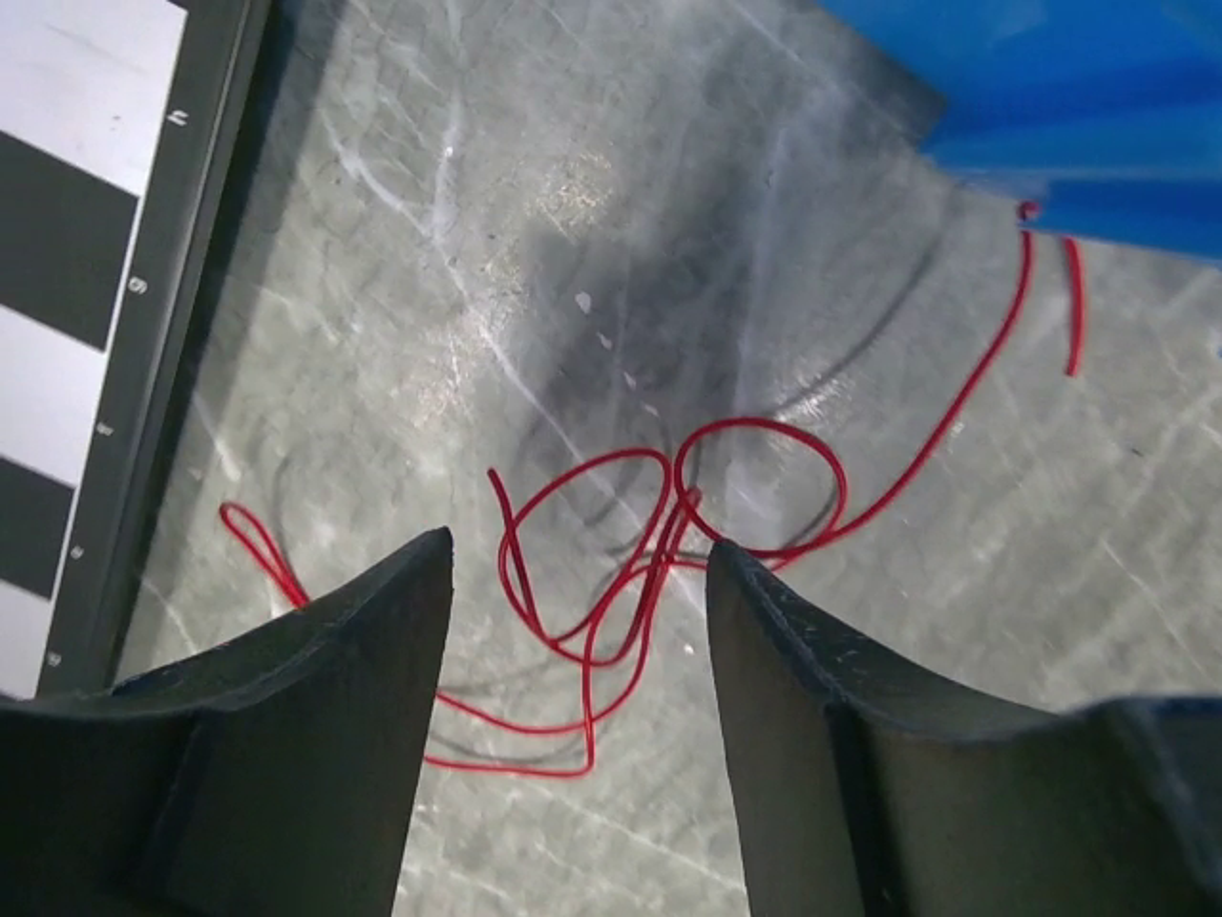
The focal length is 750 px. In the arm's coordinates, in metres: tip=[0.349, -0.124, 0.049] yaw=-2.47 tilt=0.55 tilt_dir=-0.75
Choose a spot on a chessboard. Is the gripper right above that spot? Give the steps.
Chessboard: at (121, 90)
Spot straight below the gripper: (600, 484)
Gap right in the picture ≈ -0.089 m
Gap up in the picture ≈ 0.086 m
Picture right, in the arm's axes = (cos(yaw), sin(yaw)) = (cos(-2.47), sin(-2.47)) = (-0.783, -0.622)
Picture up, in the arm's axes = (-sin(yaw), cos(yaw)) = (0.622, -0.783)
Move = gap right × picture right + gap up × picture up = -0.089 × (-0.783, -0.622) + 0.086 × (0.622, -0.783) = (0.123, -0.012) m
Goal = tip + move = (0.349, -0.124) + (0.123, -0.012) = (0.472, -0.136) m
Distance to move = √(0.123² + (-0.012)²) = 0.124 m
Lined up (within 0.02 m)? 0.124 ≥ 0.02, so no
